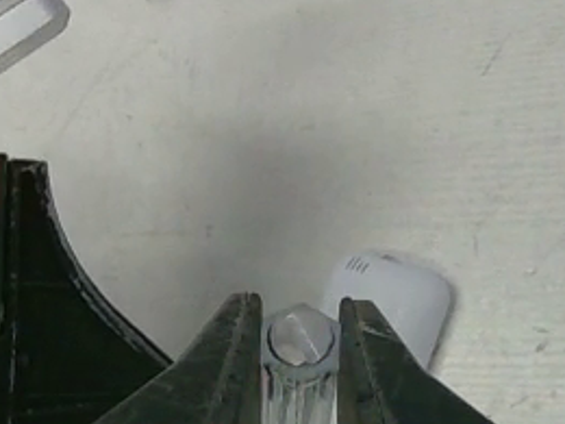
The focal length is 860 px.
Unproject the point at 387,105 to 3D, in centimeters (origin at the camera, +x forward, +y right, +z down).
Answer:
(33.2, 4.1, -4.1)

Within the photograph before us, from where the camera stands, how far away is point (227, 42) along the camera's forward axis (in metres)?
0.39

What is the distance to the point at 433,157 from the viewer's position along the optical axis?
315mm

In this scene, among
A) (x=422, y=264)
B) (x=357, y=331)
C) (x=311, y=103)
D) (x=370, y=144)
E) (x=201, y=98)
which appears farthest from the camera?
(x=201, y=98)

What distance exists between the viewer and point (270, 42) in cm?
37.5

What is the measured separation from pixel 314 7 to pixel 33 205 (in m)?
0.17

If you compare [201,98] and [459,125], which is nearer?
[459,125]

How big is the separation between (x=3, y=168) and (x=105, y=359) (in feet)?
0.21

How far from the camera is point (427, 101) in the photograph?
1.061 ft

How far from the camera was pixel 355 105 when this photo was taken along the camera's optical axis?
0.34 meters

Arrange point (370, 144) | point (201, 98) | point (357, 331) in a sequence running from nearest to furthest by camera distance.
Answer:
point (357, 331), point (370, 144), point (201, 98)

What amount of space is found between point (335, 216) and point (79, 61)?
18.4 cm

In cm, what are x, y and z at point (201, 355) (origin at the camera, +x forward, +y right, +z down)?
(11.3, -1.1, 1.9)

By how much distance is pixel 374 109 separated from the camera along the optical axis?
335mm

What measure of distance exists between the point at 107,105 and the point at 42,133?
4.3 centimetres

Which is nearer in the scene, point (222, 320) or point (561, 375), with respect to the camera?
point (222, 320)

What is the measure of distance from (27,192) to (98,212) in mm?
147

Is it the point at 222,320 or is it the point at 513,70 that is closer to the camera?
the point at 222,320

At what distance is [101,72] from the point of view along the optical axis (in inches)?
16.89

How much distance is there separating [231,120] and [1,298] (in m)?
0.15

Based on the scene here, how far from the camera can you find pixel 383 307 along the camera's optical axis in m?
0.29

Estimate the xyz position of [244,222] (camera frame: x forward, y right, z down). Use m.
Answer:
(0.352, -0.015, 0.004)

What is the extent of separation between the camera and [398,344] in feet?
0.39
